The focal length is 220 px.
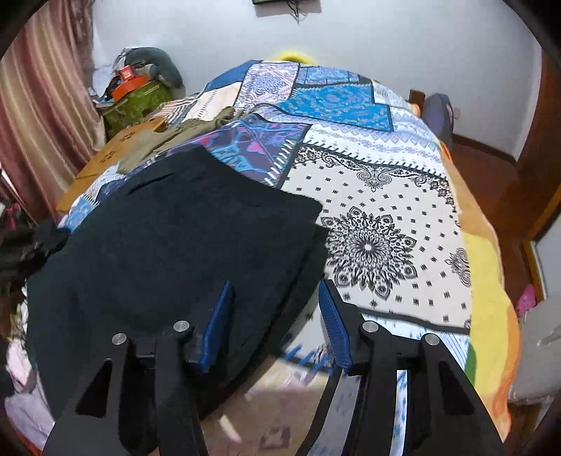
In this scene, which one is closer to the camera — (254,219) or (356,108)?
(254,219)

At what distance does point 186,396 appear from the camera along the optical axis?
0.147 ft

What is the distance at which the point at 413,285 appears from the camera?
15.5 centimetres

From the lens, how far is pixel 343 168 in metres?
0.262

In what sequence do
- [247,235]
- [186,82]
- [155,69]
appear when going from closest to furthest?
[247,235]
[155,69]
[186,82]

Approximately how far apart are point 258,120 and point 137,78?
148.0cm

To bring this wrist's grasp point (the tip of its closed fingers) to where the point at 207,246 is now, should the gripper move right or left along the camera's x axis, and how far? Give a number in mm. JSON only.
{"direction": "left", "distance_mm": 49}

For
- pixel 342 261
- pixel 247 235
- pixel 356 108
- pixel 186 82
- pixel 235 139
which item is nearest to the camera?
pixel 247 235

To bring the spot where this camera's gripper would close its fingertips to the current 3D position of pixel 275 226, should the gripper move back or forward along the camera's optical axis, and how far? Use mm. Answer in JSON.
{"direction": "forward", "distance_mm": 27}

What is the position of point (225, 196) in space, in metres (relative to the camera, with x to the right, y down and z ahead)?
(-0.042, -0.031, 0.175)

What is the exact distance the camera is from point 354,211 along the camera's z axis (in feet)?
0.714

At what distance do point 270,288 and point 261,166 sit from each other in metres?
0.181

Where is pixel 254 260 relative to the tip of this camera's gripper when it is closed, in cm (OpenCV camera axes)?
(-1.5, -1.9, 1.1)

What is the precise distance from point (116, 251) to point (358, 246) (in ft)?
0.697

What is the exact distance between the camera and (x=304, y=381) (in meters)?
0.108

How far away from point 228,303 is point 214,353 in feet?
0.112

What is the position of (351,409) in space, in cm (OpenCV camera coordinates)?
(4.7, 10.9, 9.4)

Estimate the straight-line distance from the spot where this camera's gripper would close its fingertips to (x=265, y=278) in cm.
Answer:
1.2

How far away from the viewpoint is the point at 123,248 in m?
0.143

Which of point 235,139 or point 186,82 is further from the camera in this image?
point 186,82

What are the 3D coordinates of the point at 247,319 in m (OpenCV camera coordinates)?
(-0.016, 0.049, 0.115)

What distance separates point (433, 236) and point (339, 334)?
0.178m

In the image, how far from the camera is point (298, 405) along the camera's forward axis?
97 mm

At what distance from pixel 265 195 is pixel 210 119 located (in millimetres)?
491

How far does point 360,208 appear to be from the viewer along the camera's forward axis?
22.0 centimetres

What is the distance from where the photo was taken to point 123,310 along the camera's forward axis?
11.7cm

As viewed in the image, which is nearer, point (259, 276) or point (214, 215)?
point (259, 276)
